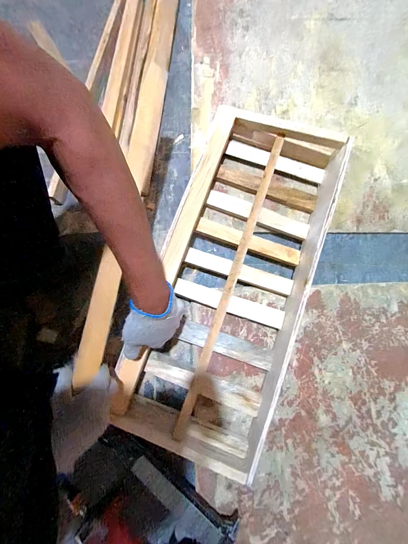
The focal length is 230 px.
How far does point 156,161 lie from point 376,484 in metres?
0.859

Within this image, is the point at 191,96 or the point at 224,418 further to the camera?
the point at 191,96

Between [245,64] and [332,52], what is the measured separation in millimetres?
250

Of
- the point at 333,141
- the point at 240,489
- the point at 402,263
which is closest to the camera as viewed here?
the point at 240,489

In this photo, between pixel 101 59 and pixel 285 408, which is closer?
pixel 285 408

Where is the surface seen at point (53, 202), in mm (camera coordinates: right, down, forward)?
(-367, -170, 556)

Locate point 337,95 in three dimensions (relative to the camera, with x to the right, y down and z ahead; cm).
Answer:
(35.5, -46.8, 60.5)

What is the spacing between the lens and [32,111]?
0.581 feet

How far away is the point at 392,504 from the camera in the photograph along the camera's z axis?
454 mm

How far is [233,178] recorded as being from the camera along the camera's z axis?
0.546 meters

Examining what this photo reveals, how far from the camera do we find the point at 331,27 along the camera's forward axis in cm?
64.8

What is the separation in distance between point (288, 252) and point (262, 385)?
0.292m

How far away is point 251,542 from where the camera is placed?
1.381ft

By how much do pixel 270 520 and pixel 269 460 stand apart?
3.93 inches

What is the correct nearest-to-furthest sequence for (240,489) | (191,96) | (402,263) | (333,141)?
(240,489) → (333,141) → (402,263) → (191,96)

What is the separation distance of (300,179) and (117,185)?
0.475m

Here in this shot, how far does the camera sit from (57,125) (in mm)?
193

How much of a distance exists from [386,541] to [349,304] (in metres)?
0.448

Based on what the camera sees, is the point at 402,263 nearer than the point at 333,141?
No

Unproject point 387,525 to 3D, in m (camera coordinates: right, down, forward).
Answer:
(0.354, 0.488, 0.439)

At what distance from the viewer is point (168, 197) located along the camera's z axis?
0.570m

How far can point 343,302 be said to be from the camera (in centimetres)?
52.0

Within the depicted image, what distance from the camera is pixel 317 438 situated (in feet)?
1.528
